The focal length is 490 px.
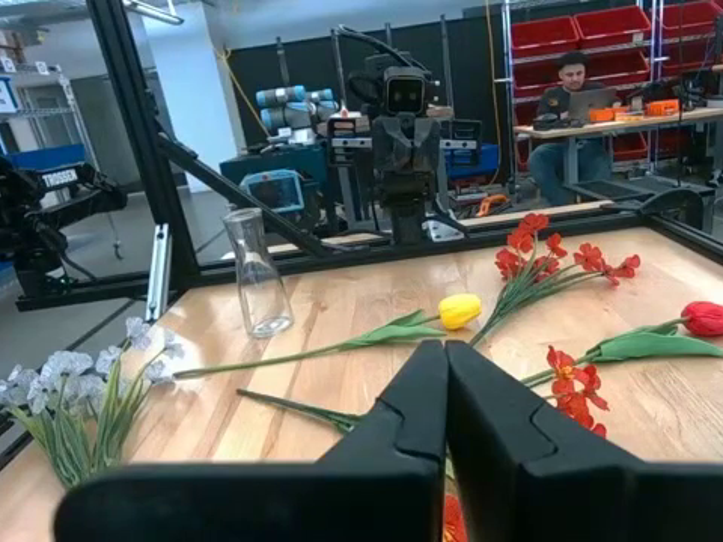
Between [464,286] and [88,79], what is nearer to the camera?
[464,286]

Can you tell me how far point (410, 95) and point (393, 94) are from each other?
0.064ft

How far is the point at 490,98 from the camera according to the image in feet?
14.05

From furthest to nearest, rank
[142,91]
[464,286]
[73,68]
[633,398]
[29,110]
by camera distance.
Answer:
1. [73,68]
2. [29,110]
3. [142,91]
4. [464,286]
5. [633,398]

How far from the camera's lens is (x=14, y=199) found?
76.0 cm

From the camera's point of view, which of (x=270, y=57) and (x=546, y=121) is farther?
(x=270, y=57)

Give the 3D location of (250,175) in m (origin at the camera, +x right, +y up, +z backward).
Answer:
(-0.611, 0.535, -2.768)

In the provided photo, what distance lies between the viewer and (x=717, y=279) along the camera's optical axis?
1.673 feet

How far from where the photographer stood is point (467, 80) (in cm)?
429.9

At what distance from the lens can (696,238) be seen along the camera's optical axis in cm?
59.8

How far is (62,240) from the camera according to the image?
83.9cm

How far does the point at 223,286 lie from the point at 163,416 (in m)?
0.34

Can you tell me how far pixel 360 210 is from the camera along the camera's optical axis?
9.534ft

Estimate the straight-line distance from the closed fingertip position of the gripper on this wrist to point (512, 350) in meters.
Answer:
0.37

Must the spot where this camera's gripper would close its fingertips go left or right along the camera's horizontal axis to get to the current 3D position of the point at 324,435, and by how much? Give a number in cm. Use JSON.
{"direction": "left", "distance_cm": 4.8}

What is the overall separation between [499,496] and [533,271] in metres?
0.54

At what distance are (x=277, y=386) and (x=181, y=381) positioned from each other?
11.1 centimetres

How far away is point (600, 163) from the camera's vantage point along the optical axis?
306.8cm

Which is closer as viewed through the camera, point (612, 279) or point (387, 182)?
point (612, 279)

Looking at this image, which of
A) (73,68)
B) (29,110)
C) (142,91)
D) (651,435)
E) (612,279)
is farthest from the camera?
(73,68)

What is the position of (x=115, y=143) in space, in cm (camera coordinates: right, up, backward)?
(-243.7, 126.8, -501.6)

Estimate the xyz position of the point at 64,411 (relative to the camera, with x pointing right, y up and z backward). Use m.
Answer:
(-0.251, -0.120, -0.429)

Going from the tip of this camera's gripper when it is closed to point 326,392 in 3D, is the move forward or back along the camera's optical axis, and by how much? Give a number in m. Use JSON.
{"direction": "forward", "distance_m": 0.334}

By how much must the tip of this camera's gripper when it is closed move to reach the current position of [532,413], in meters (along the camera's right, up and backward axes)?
(0.005, -0.002, 0.040)

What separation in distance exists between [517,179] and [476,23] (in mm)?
1410

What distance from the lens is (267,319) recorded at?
57.4 cm

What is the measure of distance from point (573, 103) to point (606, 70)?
915 millimetres
